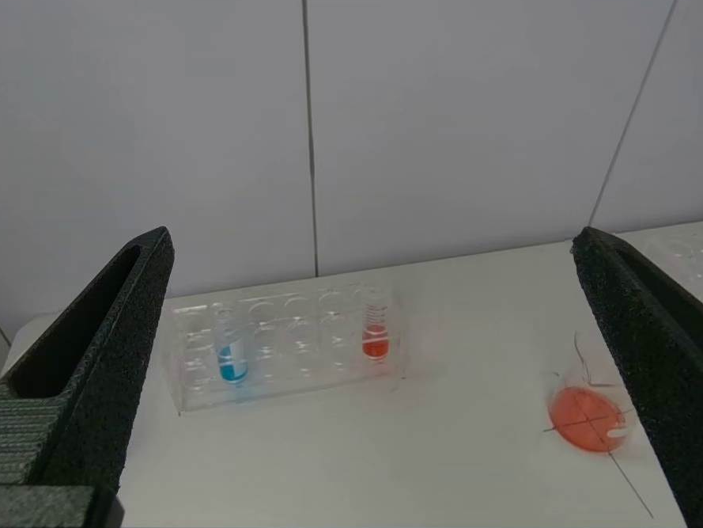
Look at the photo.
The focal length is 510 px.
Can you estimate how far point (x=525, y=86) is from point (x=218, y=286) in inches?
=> 17.1 in
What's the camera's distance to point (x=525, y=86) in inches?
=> 22.4 in
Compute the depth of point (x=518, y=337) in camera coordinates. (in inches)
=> 24.0 in
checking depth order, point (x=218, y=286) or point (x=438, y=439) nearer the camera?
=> point (x=438, y=439)
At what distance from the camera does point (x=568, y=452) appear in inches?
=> 19.7 in
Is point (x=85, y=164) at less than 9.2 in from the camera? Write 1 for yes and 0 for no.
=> 0
